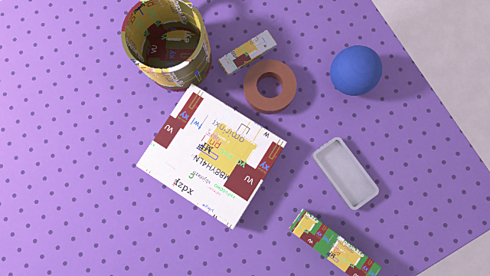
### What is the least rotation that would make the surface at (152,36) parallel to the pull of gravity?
3 deg

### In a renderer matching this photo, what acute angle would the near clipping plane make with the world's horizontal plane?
8 deg

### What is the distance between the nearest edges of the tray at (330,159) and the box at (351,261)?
33 mm

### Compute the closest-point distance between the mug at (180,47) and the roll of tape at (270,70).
46 mm

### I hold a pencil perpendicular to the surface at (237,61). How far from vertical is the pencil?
1 deg

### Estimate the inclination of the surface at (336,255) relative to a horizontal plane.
0 deg

